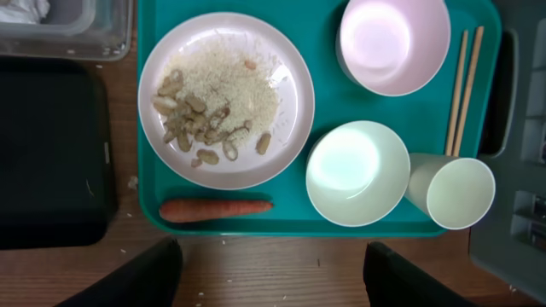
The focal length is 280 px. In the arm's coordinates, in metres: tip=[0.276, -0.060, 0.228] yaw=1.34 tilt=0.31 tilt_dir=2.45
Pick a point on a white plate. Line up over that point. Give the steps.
White plate: pixel (251, 35)
Where the gripper would land: (244, 147)
Gap right in the picture ≈ 0.007 m
Gap up in the picture ≈ 0.122 m
Picture right, in the arm's axes = (cos(yaw), sin(yaw)) = (cos(1.34), sin(1.34)) = (0.229, 0.973)
Picture up, in the arm's axes = (-sin(yaw), cos(yaw)) = (-0.973, 0.229)
Move = gap right × picture right + gap up × picture up = 0.007 × (0.229, 0.973) + 0.122 × (-0.973, 0.229) = (-0.117, 0.035) m
Goal = tip + move = (0.276, -0.060) + (-0.117, 0.035) = (0.159, -0.025) m
Length of the move = √((-0.117)² + 0.035²) = 0.122 m
Lined up to begin with (within 0.02 m)? 0.122 ≥ 0.02, so no
